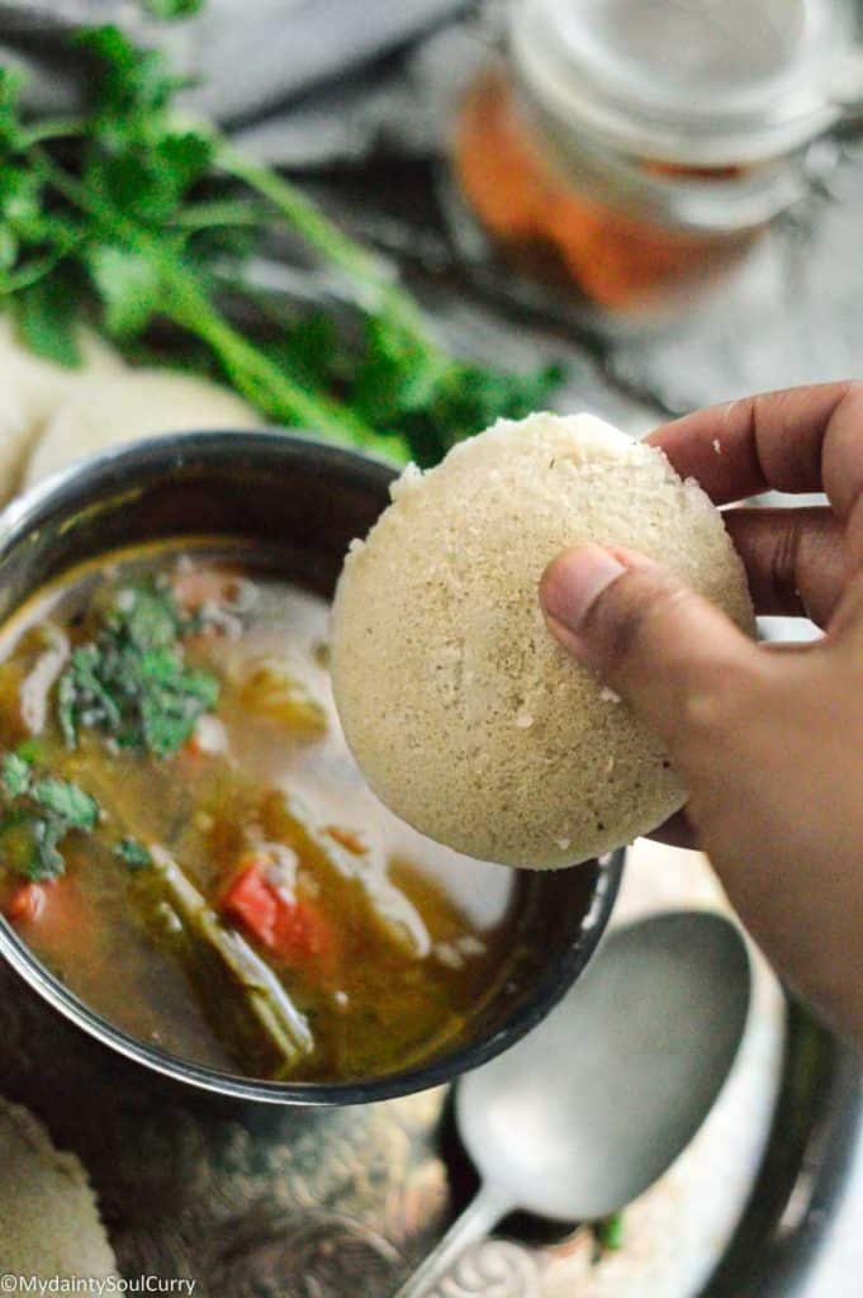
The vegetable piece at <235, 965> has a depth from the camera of 43.2 centimetres.
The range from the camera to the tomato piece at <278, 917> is 43.9 centimetres.
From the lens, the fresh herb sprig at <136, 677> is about 45.6 centimetres away.
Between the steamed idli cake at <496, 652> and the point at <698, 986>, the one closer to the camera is the steamed idli cake at <496, 652>.
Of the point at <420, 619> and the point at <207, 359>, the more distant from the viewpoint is the point at <207, 359>.
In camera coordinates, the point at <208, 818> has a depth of 44.7 centimetres.
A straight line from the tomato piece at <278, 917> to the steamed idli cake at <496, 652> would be 8.2 centimetres long.
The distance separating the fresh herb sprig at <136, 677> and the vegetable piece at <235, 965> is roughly 6.1 centimetres.
